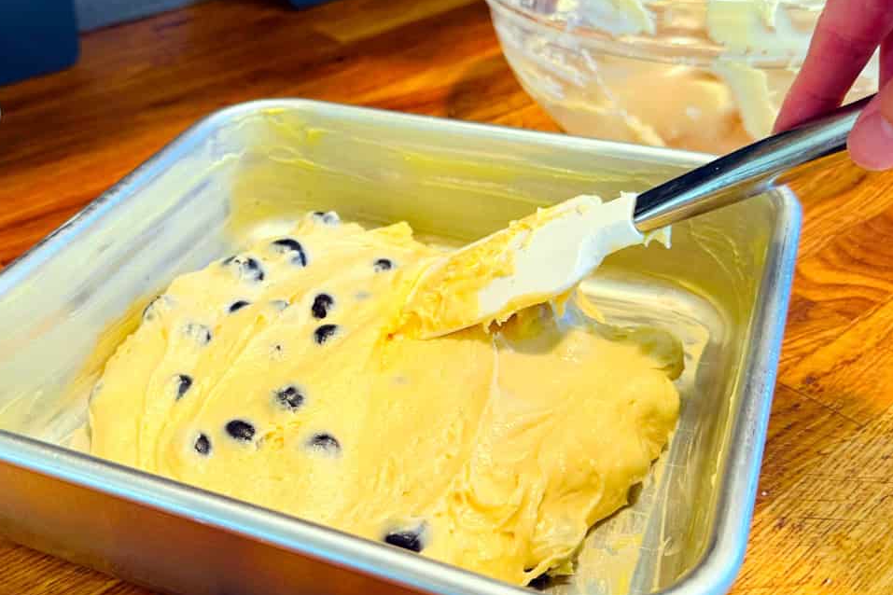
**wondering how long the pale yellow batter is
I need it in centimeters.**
roughly 18.3 centimetres

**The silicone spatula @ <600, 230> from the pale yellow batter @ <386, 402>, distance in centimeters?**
roughly 9.0 centimetres

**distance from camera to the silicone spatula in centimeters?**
roughly 48.1 centimetres

